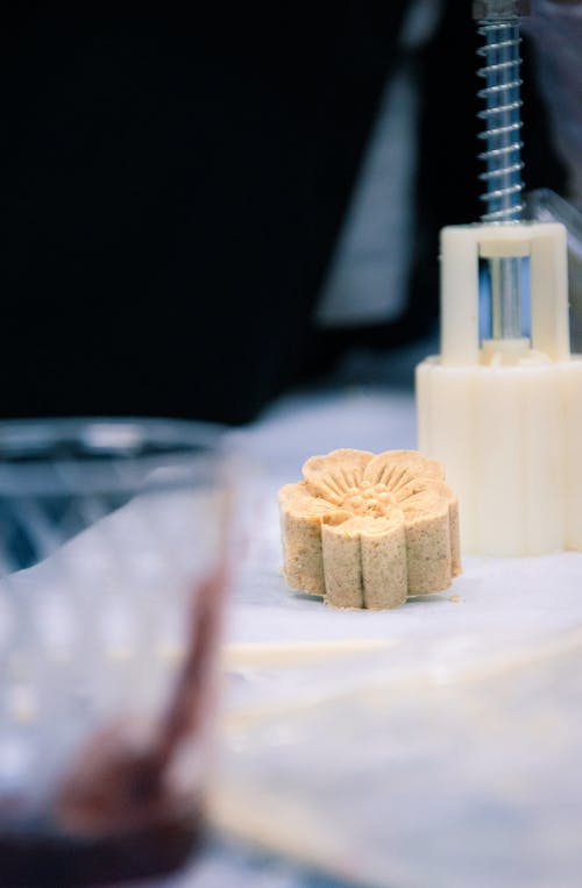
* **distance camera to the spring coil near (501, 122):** 560mm
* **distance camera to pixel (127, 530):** 323mm
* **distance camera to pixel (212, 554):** 327mm
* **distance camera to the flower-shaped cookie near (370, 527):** 507mm
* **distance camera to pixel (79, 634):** 323mm
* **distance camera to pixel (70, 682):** 324mm
